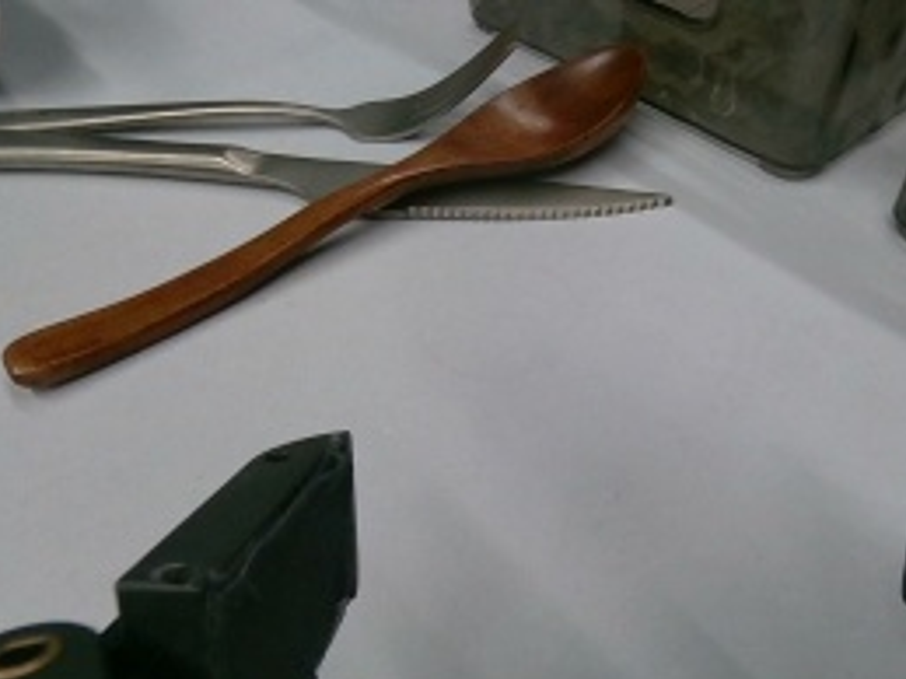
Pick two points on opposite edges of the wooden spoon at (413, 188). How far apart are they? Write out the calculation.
True size ~ 17.6 cm
Opposite edges: (22, 384), (641, 74)
Apparent size = sqrt((641 - 22)**2 + (384 - 74)**2) = 692 px
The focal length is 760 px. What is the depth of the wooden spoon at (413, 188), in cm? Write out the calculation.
Depth = focal length * true size / apparent size = 760 * 17.6 / 692 = 19.3 cm
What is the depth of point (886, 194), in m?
0.205
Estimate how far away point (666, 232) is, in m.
0.198
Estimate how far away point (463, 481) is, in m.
0.152
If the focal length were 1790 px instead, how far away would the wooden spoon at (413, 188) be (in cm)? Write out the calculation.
Depth = focal length * true size / apparent size = 1790 * 17.6 / 692 = 45.5 cm
